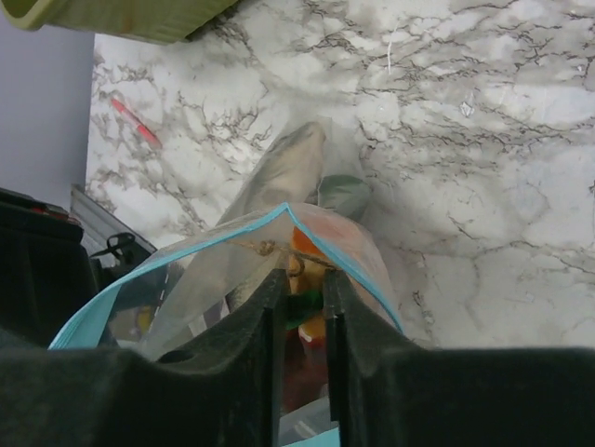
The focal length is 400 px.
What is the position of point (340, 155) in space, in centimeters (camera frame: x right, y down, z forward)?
(4.0, -6.1, 36.2)

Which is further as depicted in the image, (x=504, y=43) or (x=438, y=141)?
(x=438, y=141)

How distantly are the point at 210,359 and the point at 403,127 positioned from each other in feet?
0.942

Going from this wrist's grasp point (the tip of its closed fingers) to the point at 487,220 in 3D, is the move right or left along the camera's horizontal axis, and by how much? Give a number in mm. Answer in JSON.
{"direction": "right", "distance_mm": 134}

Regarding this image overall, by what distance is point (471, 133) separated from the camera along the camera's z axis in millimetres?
284

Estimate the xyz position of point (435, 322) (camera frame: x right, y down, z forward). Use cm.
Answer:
(11.1, 8.0, 31.6)

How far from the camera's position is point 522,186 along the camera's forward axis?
264 mm

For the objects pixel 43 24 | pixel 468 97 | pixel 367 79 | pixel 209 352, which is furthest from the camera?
pixel 43 24

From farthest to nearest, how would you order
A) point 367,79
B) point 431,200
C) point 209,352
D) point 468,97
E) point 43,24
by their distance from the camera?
1. point 43,24
2. point 367,79
3. point 431,200
4. point 468,97
5. point 209,352

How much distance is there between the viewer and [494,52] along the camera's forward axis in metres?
0.269

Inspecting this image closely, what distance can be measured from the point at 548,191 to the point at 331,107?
193mm

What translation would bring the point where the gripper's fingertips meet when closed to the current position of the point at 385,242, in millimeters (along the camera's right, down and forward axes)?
(71, -3, 191)

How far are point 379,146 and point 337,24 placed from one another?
0.116m

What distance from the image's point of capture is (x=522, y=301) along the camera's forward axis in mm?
271

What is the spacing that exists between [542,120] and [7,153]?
742 mm

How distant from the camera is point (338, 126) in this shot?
361 mm

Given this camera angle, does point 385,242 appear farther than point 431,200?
Yes

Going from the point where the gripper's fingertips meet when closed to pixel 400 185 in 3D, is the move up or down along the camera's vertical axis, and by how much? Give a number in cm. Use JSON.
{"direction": "up", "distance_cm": 5.0}

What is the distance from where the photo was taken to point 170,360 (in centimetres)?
7.1

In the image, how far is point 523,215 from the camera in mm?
265

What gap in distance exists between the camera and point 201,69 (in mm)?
482

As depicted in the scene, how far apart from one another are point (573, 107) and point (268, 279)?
232mm

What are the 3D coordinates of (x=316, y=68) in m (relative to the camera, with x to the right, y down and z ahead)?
(0.018, -0.142, 0.370)

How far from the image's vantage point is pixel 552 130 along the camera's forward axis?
24.9 centimetres

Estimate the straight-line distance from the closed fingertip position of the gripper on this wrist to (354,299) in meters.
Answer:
0.042

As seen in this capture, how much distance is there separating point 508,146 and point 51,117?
0.699 metres

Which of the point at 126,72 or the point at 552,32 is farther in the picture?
the point at 126,72
